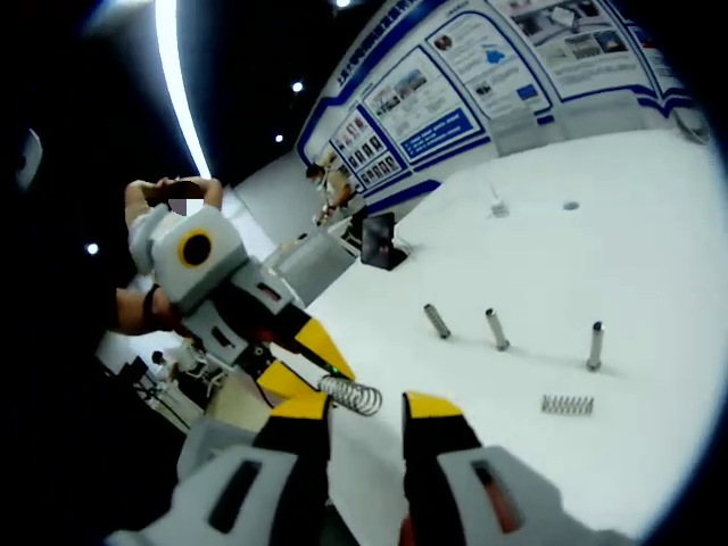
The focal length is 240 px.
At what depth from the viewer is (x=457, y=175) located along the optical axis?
1.028m

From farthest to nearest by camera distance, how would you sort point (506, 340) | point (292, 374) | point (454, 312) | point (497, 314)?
point (454, 312)
point (497, 314)
point (506, 340)
point (292, 374)

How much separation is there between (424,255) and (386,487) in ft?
1.588

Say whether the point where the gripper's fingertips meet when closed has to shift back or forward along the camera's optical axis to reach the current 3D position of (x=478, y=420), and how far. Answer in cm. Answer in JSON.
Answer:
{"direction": "forward", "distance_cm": 6.0}

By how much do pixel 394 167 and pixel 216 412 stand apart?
413.5cm

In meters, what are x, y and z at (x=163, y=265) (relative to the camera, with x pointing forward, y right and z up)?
(0.114, -0.134, 0.011)

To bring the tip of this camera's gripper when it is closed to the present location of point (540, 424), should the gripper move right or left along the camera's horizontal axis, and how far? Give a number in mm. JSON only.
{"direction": "right", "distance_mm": 146}

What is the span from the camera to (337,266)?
1.520m

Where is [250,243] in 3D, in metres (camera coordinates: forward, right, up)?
(4.114, -2.218, 0.716)

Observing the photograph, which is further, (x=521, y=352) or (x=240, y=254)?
(x=521, y=352)

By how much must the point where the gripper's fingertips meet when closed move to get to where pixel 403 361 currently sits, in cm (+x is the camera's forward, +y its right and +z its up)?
(20.0, 4.6, -5.1)

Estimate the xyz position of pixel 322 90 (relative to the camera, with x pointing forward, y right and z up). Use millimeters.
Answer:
(2542, -643, 2712)

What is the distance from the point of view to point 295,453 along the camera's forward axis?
62 mm

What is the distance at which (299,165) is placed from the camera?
14.462 ft

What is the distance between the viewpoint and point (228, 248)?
0.154 meters

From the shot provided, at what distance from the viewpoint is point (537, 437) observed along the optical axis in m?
0.131

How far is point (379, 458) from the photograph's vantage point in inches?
8.29

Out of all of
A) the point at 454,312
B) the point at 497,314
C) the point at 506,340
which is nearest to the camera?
the point at 506,340

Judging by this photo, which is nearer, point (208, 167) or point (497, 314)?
point (497, 314)

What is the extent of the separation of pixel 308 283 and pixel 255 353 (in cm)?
136.8

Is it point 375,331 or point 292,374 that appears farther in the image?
point 375,331

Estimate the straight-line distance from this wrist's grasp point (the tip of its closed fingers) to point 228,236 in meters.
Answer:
0.145

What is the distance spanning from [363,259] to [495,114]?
1913 millimetres

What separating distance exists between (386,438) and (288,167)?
507.8 cm

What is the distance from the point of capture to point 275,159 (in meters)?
4.198

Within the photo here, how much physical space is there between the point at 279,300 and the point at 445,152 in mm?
2639

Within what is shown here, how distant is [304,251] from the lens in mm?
1502
